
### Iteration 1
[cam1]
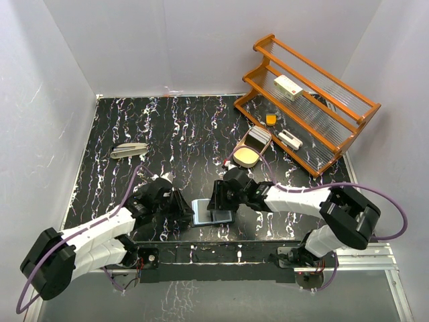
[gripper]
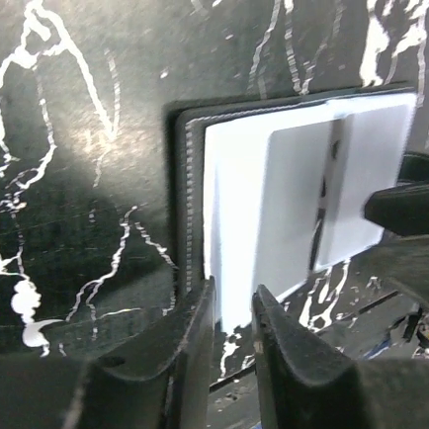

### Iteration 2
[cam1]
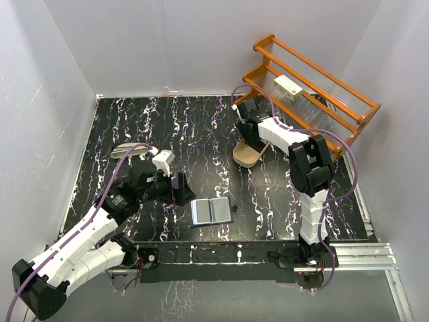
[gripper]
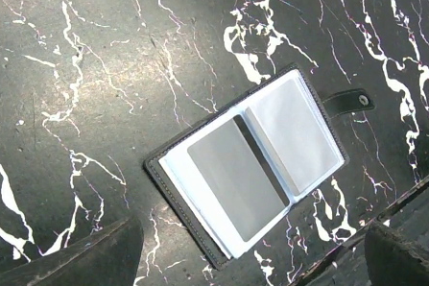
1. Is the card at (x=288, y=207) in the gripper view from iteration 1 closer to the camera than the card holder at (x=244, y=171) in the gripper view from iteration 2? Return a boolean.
True
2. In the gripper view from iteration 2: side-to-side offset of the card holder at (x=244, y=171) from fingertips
Left by 0.008 meters.
